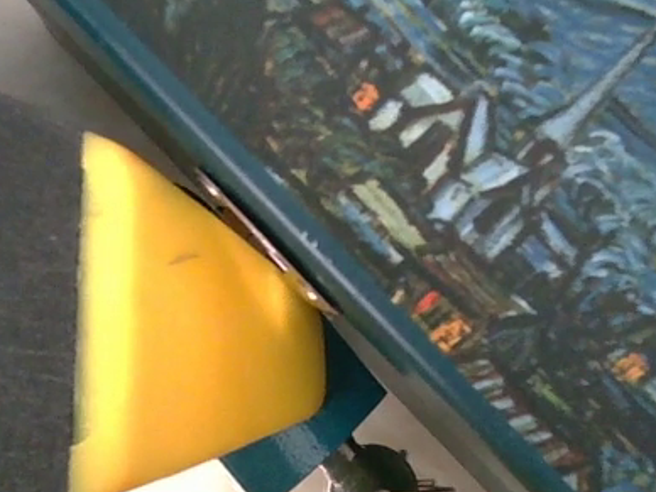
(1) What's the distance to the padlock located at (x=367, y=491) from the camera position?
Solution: 11.6 cm
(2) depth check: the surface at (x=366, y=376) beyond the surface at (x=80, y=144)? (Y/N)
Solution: Y
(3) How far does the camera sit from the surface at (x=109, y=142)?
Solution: 6.5 cm
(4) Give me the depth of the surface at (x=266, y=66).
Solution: 6.6 cm
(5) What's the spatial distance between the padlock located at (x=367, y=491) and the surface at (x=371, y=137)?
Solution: 7.4 cm
